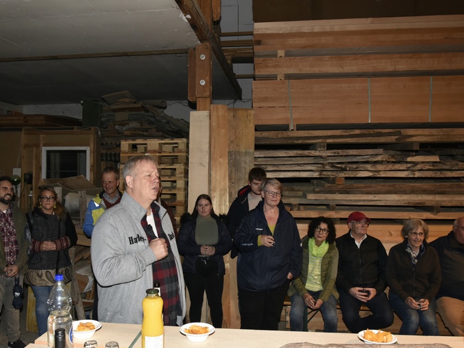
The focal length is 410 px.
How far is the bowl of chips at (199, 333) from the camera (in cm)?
260.0
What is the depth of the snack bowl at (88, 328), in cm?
253.1
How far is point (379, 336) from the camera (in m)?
2.506
